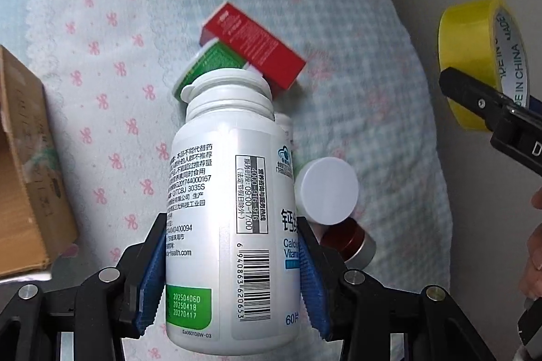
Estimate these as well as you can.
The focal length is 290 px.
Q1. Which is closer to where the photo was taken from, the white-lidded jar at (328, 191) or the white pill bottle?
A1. The white pill bottle.

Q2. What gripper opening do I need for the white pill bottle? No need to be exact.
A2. About 5 centimetres, judging by the image.

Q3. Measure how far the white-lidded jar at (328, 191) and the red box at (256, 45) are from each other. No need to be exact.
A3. approx 18 centimetres

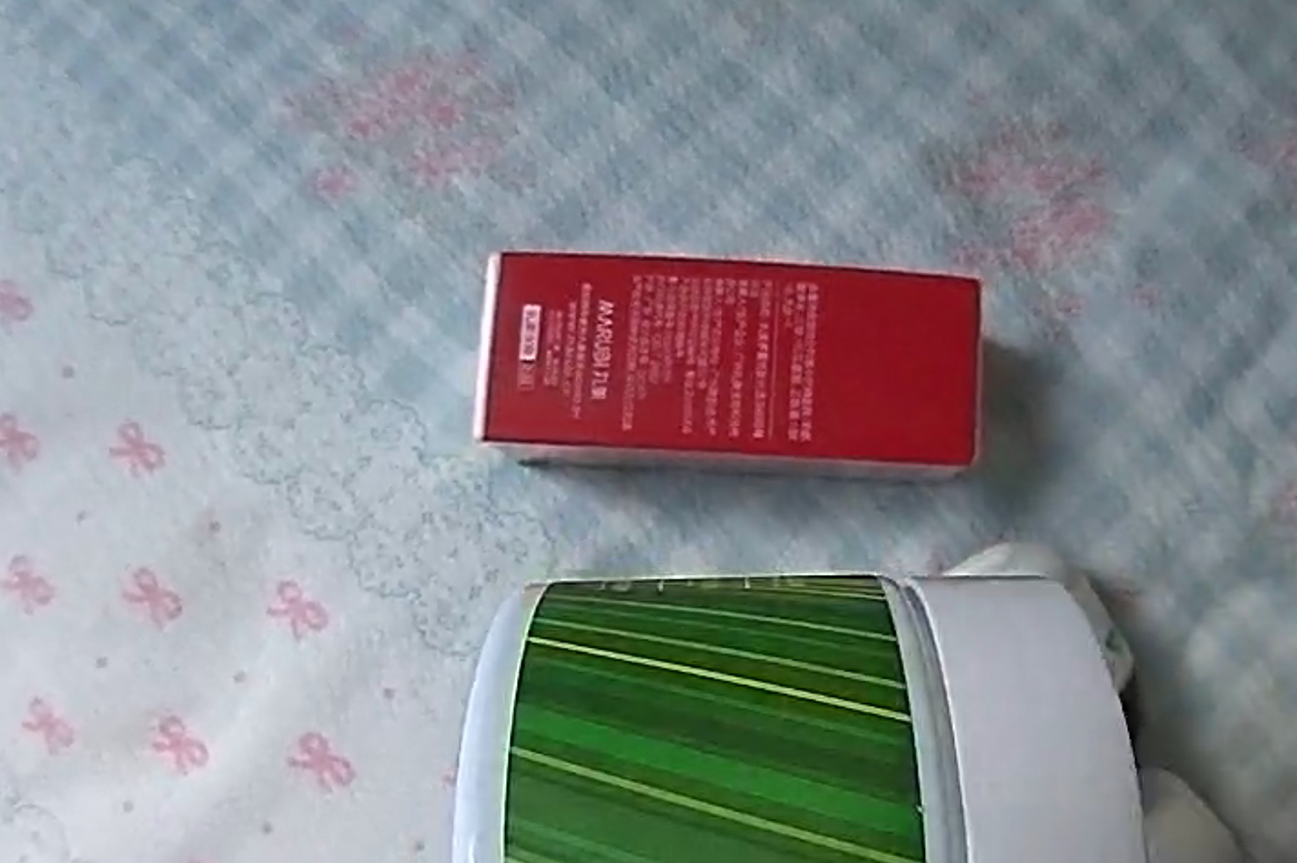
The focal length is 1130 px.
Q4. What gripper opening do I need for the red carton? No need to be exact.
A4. About 4 centimetres, judging by the image.

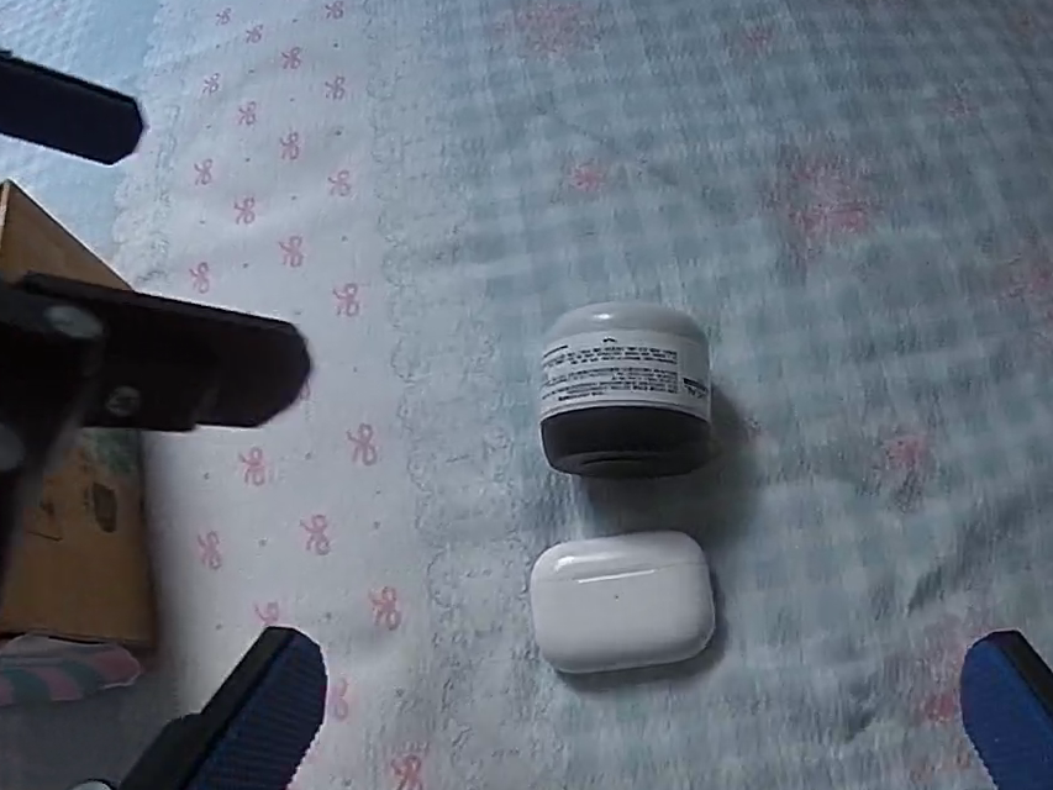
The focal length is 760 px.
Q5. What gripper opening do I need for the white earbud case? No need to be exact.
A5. About 6 centimetres, judging by the image.

